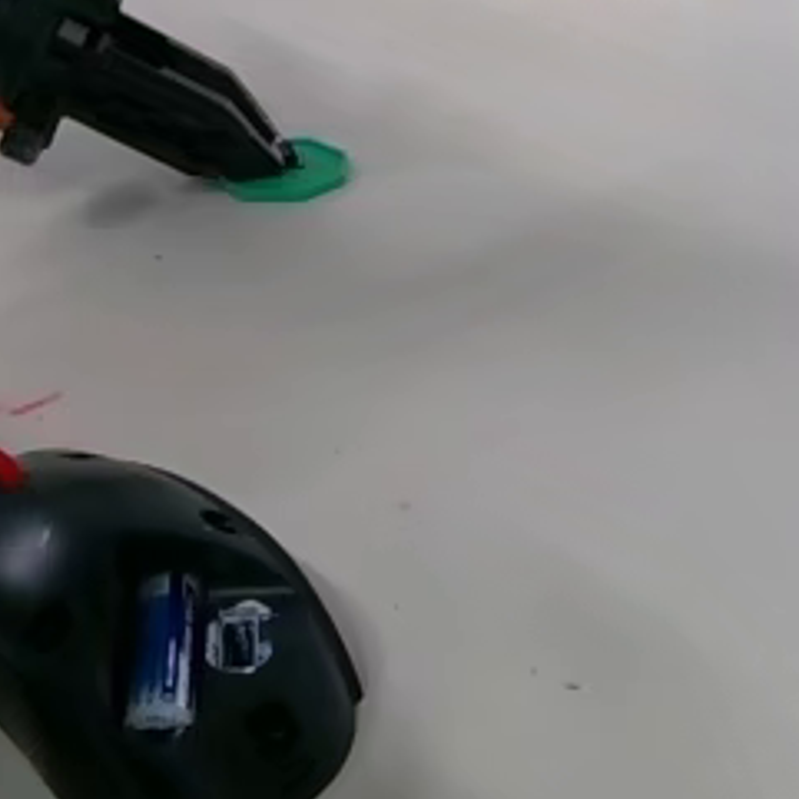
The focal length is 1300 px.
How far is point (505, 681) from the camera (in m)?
0.242
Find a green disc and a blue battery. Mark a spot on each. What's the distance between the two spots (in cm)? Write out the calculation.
Green disc: pixel (326, 170), depth ≈ 43.4 cm
Blue battery: pixel (170, 595), depth ≈ 23.2 cm
Offset across the image ≈ 11.5 cm
Depth offset = 43.4 − 23.2 = 20.2 cm
Distance = √(offset across the image² + depth offset²) = √(11.5² + 20.2²) = 23.2 cm
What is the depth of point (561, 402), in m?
0.318
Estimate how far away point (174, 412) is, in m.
0.322
